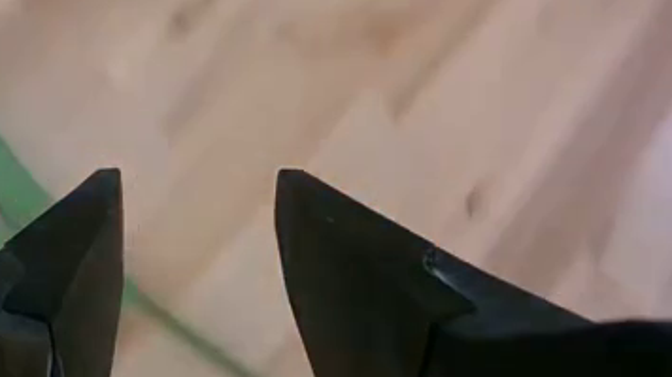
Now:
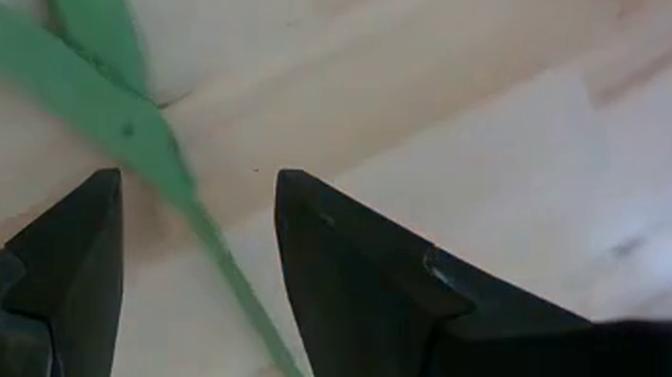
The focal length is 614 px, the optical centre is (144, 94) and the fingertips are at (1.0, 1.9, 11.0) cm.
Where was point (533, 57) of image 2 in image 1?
[334, 104]
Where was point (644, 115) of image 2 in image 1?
[434, 110]
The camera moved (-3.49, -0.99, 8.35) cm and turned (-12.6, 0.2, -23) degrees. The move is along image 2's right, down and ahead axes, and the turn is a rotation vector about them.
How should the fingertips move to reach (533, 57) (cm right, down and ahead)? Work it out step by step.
In image 1: (334, 104)
Lens distortion: small
Without the rotation = (334, 104) rotated by (12.6, -0.2, 23) degrees = (341, 45)
Disparity in x = 341 - 533 = -192 px
Pixels from centre = 341 - 144 = 197 px
Depth = (focal length * move right - pixels from centre * move ahead) / disparity = (614 * (-3.49) - 197 * 8.35) / (-192) = (-2142.86 - 1644.95) / (-192) = -3787.81 / (-192) = 19.7 cm
Right of the camera = (x - centre x) * depth / focal length = (533 - 144) * 19.7 / 614 = 12.5 cm
Down from the camera = (y - centre y) * depth / focal length = (57 - 94) * 19.7 / 614 = -1.2 cm
Offset = (right, down, depth) - fingertips = (12.5, -1.2, 19.7) - (1.0, 1.9, 11.0) = (11.5, -3.1, 8.7) cm
If I closed now, would that point be between the fingertips? no
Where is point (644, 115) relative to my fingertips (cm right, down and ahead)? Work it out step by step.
In image 1: (434, 110)
Lens distortion: small
Without the rotation = (434, 110) rotated by (12.6, -0.2, 23) degrees = (428, 90)
Disparity in x = 428 - 644 = -216 px
Pixels from centre = 428 - 144 = 284 px
Depth = (focal length * move right - pixels from centre * move ahead) / disparity = (614 * (-3.49) - 284 * 8.35) / (-216) = (-2142.86 - 2371.4) / (-216) = -4514.26 / (-216) = 20.9 cm
Right of the camera: about 17.3 cm
Down from the camera: about 0.7 cm
Offset = (right, down, depth) - fingertips = (17.3, 0.7, 20.9) - (1.0, 1.9, 11.0) = (16.3, -1.2, 9.9) cm
If I closed now, would that point be between the fingertips? no
